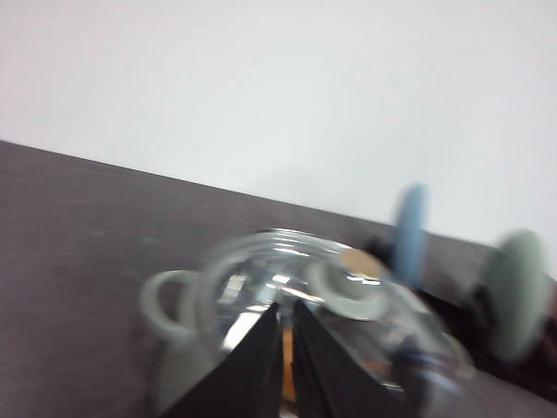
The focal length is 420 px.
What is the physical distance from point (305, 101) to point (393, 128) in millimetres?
199

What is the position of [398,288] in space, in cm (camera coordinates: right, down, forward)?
(12.9, 8.6, 44.8)

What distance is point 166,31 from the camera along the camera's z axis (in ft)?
2.100

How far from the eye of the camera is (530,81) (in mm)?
829

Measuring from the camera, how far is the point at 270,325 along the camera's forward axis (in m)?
0.107

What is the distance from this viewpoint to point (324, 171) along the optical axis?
2.806 feet

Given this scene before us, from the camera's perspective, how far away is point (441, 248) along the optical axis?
96.5 centimetres

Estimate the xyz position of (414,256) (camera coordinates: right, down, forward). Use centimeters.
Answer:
(17.8, 6.3, 54.6)

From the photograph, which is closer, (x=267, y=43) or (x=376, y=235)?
(x=267, y=43)

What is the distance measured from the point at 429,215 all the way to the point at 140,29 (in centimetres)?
73.1

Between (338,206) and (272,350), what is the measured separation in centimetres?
83.3

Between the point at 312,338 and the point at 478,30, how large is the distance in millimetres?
819

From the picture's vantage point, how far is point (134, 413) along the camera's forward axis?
1.233 feet

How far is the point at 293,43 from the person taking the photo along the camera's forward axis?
27.26 inches

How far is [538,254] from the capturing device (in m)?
0.551

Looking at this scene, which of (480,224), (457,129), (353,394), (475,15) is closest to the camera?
(353,394)

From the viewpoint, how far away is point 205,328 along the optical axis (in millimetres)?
308

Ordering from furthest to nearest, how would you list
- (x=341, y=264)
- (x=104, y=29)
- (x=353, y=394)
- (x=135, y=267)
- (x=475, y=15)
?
(x=475, y=15), (x=104, y=29), (x=135, y=267), (x=341, y=264), (x=353, y=394)

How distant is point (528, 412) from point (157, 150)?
69.9 centimetres

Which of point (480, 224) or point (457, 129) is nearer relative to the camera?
point (457, 129)

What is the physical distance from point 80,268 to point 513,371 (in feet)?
1.997

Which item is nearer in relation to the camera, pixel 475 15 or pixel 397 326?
pixel 397 326

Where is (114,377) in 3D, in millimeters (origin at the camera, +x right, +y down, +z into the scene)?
(-153, 158, 399)
